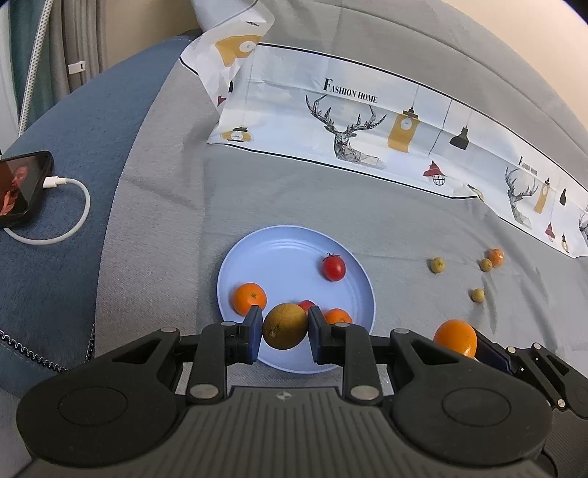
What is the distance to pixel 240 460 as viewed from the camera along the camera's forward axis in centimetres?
3.9

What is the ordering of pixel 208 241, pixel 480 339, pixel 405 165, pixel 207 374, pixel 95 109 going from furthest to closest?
1. pixel 405 165
2. pixel 208 241
3. pixel 95 109
4. pixel 480 339
5. pixel 207 374

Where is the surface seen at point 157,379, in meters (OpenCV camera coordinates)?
(-0.035, 0.036, 0.061)

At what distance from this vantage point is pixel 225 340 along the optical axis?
0.304ft

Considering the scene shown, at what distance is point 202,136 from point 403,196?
0.391 m

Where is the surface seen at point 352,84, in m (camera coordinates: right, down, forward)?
(0.141, -0.346, 0.506)

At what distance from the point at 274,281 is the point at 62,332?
0.799 ft

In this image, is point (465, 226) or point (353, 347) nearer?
point (353, 347)

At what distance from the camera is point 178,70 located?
0.964ft

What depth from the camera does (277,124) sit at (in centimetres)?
54.6

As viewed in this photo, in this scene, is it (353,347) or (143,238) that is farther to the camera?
(143,238)

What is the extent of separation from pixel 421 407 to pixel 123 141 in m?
0.317

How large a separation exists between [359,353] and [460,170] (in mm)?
727

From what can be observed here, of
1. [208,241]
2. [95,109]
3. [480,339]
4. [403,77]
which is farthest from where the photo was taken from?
[403,77]

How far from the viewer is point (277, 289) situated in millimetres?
327

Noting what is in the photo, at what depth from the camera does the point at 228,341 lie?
0.098 meters

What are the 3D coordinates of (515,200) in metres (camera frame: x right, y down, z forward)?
(0.720, -0.141, 0.628)

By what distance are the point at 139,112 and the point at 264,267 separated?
24.7 cm

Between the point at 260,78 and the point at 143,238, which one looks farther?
the point at 260,78

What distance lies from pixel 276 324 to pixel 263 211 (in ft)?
0.936

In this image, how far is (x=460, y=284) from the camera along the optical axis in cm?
40.8

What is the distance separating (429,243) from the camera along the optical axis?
0.447 meters

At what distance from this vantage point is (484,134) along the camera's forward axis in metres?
0.528
